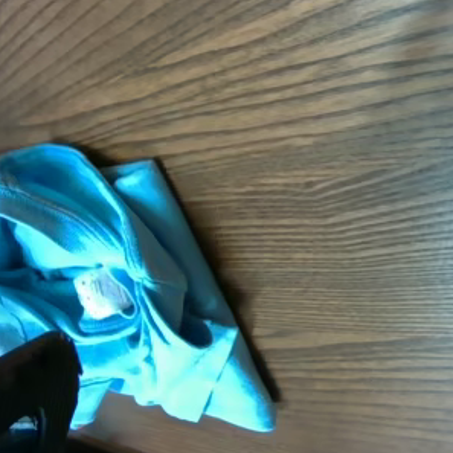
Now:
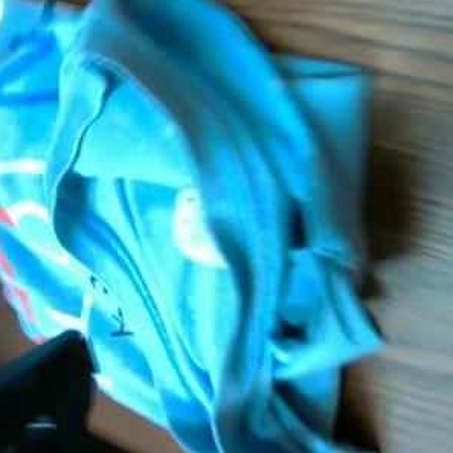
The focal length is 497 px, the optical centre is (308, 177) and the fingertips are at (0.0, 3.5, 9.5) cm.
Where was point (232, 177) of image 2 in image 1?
[92, 252]
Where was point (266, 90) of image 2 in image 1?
[101, 191]
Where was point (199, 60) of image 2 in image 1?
[61, 186]
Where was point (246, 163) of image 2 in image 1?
[98, 241]
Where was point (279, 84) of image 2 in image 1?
[106, 185]
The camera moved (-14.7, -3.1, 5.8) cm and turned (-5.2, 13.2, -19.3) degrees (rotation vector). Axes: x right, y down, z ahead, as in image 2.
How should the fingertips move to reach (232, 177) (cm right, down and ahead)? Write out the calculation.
In image 1: (92, 252)
Lens distortion: small
Corrected for the turn = (92, 252) rotated by (5.2, -13.2, 19.3) degrees = (-67, 107)
Disparity in x = -67 - 232 = -299 px
Pixels from centre = -67 - 308 = -375 px
Depth = (focal length × move right - pixels from centre × move ahead) / disparity = (497 × (-14.7) - (-375) × 5.8) / (-299) = (-7305.9 - (-2175)) / (-299) = -5130.9 / (-299) = 17.2 cm
Right of the camera = (x - centre x) × depth / focal length = (232 - 308) × 17.2 / 497 = -2.6 cm
Down from the camera = (y - centre y) × depth / focal length = (177 - 177) × 17.2 / 497 = 0.0 cm
From the fingertips = (right, down, depth) - fingertips = (-2.6, 0.0, 17.2) - (0.0, 3.5, 9.5) = (-2.6, -3.5, 7.7) cm
Between the fingers? no
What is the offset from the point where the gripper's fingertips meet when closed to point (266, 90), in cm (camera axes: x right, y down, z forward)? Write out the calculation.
In image 1: (101, 191)
Lens distortion: small
Corrected for the turn = (101, 191) rotated by (5.2, -13.2, 19.3) degrees = (-34, 45)
Disparity in x = -34 - 266 = -300 px
Pixels from centre = -34 - 308 = -342 px
Depth = (focal length × move right - pixels from centre × move ahead) / disparity = (497 × (-14.7) - (-342) × 5.8) / (-300) = (-7305.9 - (-1983.6)) / (-300) = -5322.3 / (-300) = 17.7 cm
Right of the camera = (x - centre x) × depth / focal length = (266 - 308) × 17.7 / 497 = -1.5 cm
Down from the camera = (y - centre y) × depth / focal length = (90 - 177) × 17.7 / 497 = -3.1 cm
From the fingertips = (right, down, depth) - fingertips = (-1.5, -3.1, 17.7) - (0.0, 3.5, 9.5) = (-1.5, -6.6, 8.2) cm
Between the fingers? no
